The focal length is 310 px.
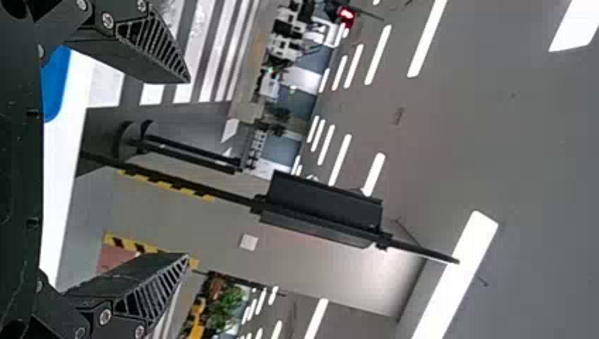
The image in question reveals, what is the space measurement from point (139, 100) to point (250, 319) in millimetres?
7000

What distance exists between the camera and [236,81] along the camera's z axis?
18.548ft

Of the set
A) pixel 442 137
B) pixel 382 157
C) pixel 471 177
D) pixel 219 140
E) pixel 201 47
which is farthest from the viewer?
pixel 219 140

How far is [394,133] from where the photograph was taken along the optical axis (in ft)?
13.202

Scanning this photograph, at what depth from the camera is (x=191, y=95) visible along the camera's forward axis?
3.417 metres

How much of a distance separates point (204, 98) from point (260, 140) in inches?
196.56

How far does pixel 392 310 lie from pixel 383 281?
0.292 metres

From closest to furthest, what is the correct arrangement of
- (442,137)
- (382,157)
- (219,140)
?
(442,137)
(382,157)
(219,140)

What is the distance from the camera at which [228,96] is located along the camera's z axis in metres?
5.381

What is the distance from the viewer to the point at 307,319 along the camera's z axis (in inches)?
193.45

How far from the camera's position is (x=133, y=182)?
228.4 cm

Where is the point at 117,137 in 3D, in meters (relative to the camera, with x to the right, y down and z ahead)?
(-1.289, -0.213, 2.150)

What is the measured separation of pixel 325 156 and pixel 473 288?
562.5 centimetres

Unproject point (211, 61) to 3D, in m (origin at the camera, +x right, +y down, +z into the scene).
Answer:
(-1.104, -1.322, 3.782)

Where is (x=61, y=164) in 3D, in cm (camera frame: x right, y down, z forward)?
(-42.5, -0.6, 54.0)

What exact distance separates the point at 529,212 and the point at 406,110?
7.670 ft

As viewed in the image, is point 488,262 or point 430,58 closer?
point 488,262

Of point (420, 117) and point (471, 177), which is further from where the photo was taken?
point (420, 117)

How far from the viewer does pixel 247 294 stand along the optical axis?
25.134 feet

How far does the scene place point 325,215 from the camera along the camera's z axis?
1.743 m

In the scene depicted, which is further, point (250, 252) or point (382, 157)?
point (382, 157)

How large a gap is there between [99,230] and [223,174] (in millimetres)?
1005

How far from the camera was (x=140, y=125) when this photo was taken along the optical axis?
8.019ft
